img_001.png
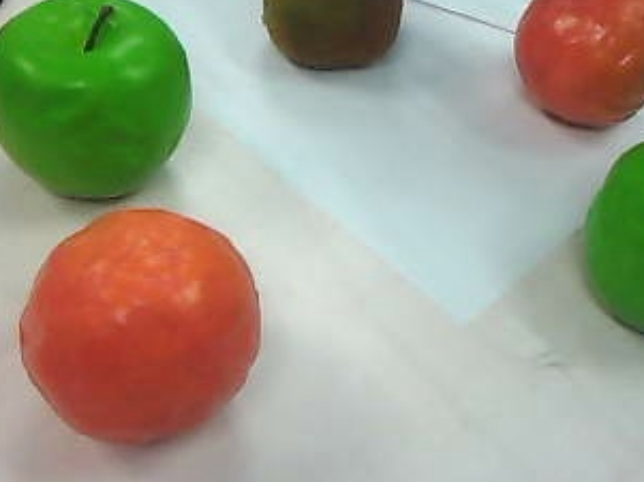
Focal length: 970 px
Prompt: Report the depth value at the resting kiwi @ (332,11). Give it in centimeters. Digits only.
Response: 45.8

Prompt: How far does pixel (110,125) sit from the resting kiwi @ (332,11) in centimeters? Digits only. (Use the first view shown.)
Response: 13.9

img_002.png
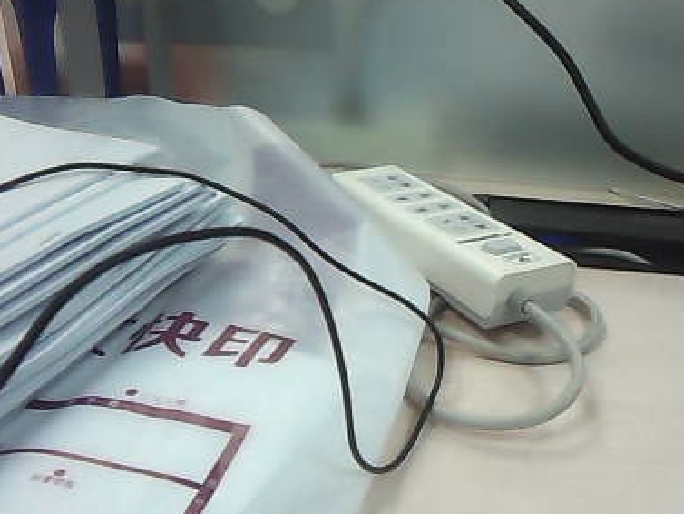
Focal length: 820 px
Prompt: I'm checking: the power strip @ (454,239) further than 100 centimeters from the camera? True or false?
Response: False

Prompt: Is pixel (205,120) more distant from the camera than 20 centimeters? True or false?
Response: True

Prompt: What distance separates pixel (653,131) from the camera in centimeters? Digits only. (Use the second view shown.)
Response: 63.4

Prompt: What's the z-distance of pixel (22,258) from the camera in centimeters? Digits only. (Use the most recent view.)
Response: 34.2

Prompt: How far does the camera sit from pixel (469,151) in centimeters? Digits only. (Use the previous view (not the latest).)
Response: 46.2

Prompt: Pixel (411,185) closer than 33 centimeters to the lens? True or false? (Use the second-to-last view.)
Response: False

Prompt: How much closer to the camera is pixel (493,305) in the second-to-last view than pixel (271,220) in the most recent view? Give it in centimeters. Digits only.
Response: 6.9

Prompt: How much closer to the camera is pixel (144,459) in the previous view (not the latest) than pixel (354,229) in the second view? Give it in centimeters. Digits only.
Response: 10.5

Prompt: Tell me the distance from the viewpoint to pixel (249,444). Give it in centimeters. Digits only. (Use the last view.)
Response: 32.2

